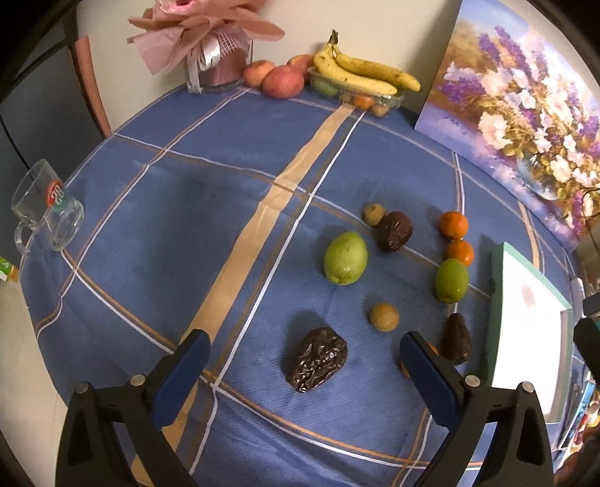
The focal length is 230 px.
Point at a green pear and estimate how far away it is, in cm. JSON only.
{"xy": [345, 258], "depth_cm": 18.9}
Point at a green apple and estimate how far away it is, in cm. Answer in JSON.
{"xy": [451, 280], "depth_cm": 19.4}
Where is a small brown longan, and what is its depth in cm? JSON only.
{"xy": [383, 317], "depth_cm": 18.4}
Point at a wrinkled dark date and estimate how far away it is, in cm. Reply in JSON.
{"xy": [317, 359], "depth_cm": 16.0}
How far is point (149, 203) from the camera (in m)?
0.227
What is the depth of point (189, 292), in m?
0.193
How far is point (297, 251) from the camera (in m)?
0.221
